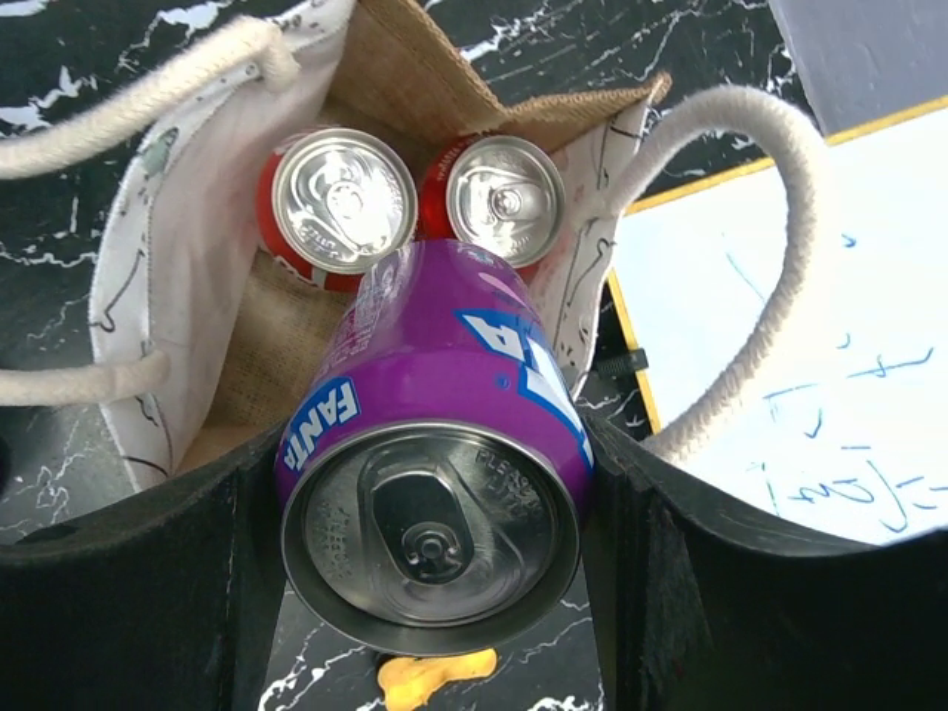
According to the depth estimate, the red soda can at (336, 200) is 22 cm from the camera.
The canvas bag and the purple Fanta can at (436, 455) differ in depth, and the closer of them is the purple Fanta can.
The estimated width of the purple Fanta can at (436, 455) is 6 cm.
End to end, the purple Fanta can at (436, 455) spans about 10 cm.
